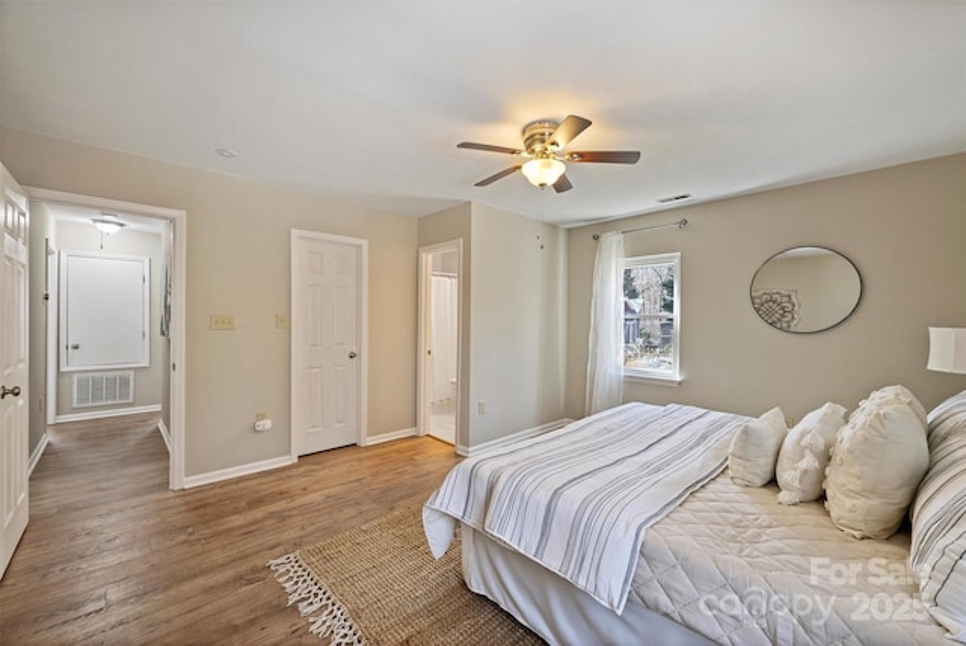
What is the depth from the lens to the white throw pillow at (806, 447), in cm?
154.2
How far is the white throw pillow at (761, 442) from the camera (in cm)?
167.7
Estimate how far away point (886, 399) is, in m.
1.54
